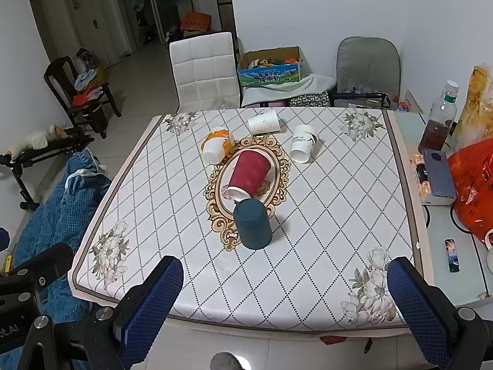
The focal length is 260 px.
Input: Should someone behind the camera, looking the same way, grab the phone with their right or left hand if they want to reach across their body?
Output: left
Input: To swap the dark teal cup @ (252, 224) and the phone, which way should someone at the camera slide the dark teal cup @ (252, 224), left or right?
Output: right
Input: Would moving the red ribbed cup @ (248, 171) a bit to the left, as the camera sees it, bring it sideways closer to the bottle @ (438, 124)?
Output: no
